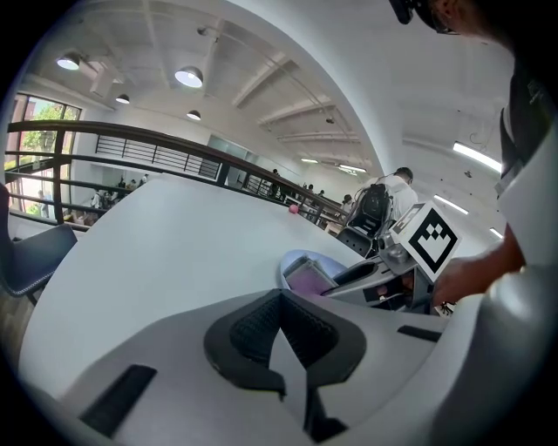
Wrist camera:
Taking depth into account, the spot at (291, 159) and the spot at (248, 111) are 319 centimeters apart.
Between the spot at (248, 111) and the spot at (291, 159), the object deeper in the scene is the spot at (291, 159).
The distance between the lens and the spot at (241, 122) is 516 centimeters.
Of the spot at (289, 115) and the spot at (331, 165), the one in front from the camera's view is the spot at (289, 115).
